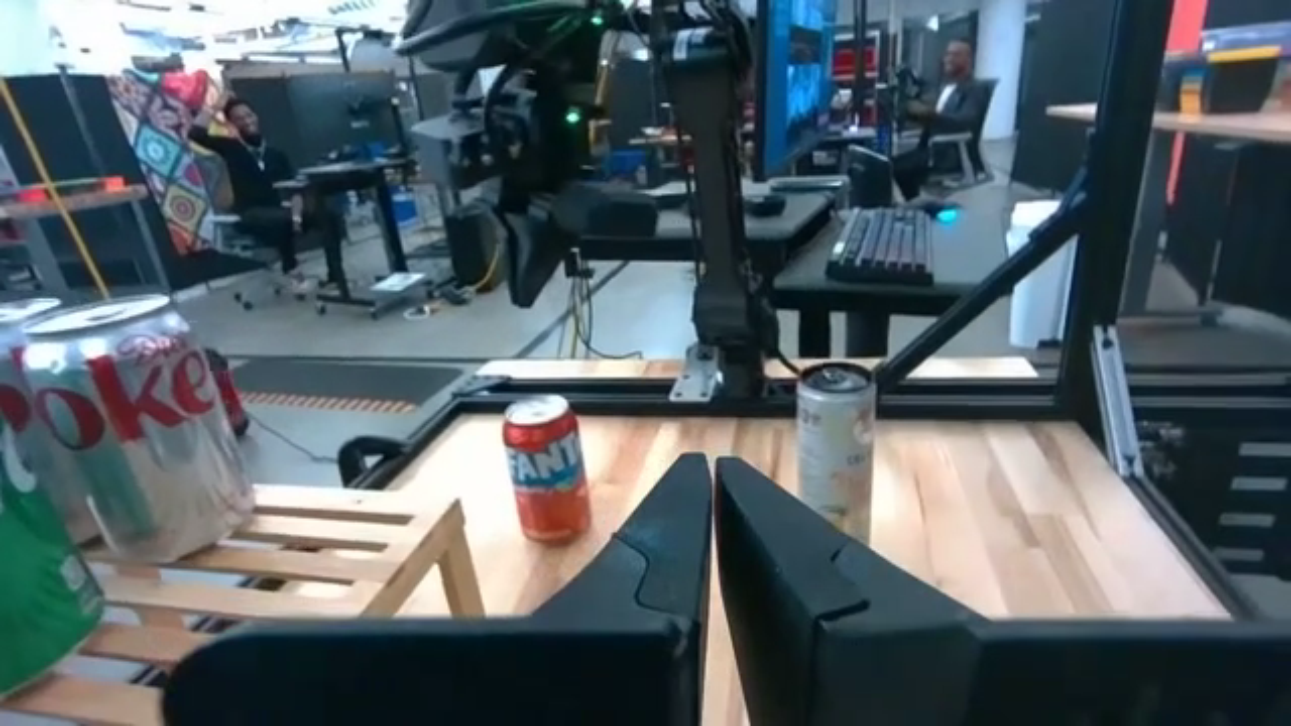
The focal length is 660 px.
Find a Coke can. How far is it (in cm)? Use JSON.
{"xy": [128, 410], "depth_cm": 28.6}
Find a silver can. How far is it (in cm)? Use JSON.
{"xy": [836, 384], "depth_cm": 47.6}
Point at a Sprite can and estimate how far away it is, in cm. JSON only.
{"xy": [51, 595], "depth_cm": 25.0}
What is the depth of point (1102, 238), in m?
0.608
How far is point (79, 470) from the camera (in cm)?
29.2
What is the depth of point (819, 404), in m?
0.470
